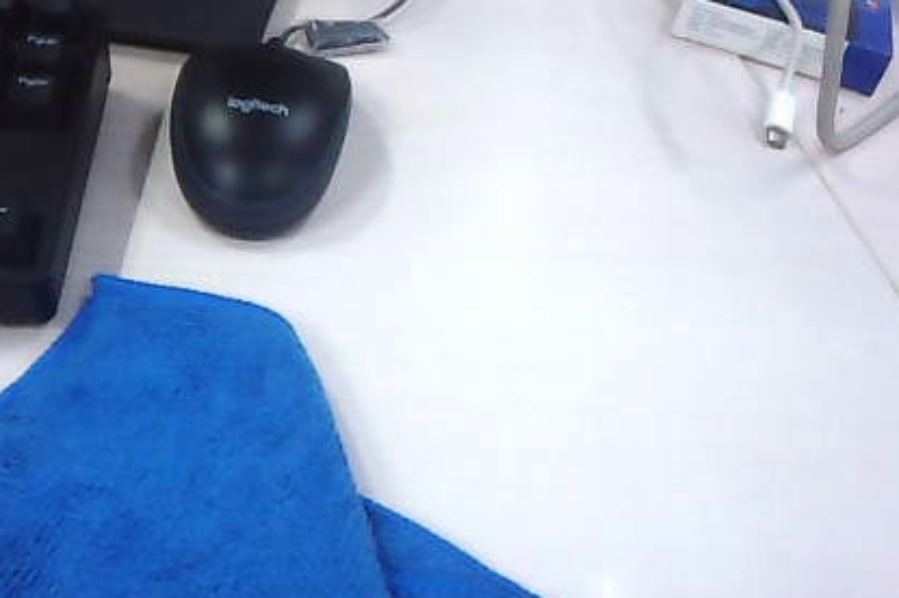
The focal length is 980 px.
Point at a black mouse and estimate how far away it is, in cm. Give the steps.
Location: (261, 111)
Edges: (171, 111), (334, 165)
Size in the image = √((334 − 171)² + (165 − 111)²) = 172 px
Physical size ≈ 5.7 cm
Distance from the camera = focal length × physical size ÷ size in the image = 980 × 5.7 ÷ 172 = 32.5 cm
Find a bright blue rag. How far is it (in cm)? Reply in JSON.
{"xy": [5, 588], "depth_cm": 20.2}
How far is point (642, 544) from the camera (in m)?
0.249
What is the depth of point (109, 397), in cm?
25.1
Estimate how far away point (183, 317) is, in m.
0.272
